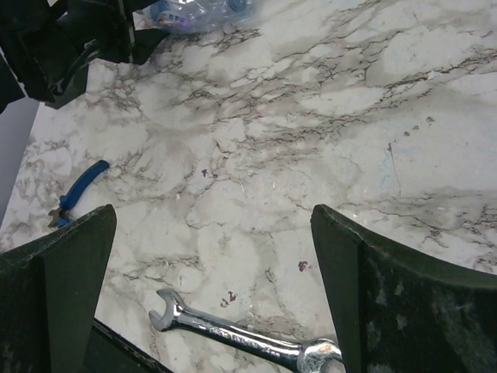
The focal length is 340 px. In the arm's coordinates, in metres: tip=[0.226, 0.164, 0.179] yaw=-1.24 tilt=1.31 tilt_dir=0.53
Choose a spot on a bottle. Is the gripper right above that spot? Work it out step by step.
Bottle: pixel (200, 11)
Where the gripper would land: (339, 251)
Error right in the image ≈ -0.136 m
Error up in the image ≈ 0.323 m
Image right, in the arm's axes = (cos(yaw), sin(yaw)) = (cos(-1.24), sin(-1.24)) = (0.325, -0.946)
Image up, in the arm's axes = (-sin(yaw), cos(yaw)) = (0.946, 0.325)
Move = error right × image right + error up × image up = -0.136 × (0.325, -0.946) + 0.323 × (0.946, 0.325) = (0.261, 0.234) m
Goal = tip + move = (0.226, 0.164) + (0.261, 0.234) = (0.487, 0.398) m
Length of the move = √(0.261² + 0.234²) = 0.351 m
Lined up (within 0.02 m)? 0.351 ≥ 0.02, so no
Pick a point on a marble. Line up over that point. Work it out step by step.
Marble: pixel (348, 101)
Where the gripper would land: (339, 251)
Error right in the image ≈ 0.027 m
Error up in the image ≈ 0.128 m
Image right, in the arm's axes = (cos(yaw), sin(yaw)) = (cos(-1.24), sin(-1.24)) = (0.325, -0.946)
Image up, in the arm's axes = (-sin(yaw), cos(yaw)) = (0.946, 0.325)
Move = error right × image right + error up × image up = 0.027 × (0.325, -0.946) + 0.128 × (0.946, 0.325) = (0.130, 0.016) m
Goal = tip + move = (0.226, 0.164) + (0.130, 0.016) = (0.356, 0.180) m
Length of the move = √(0.130² + 0.016²) = 0.131 m
Lined up already (within 0.02 m)? 0.131 ≥ 0.02, so no
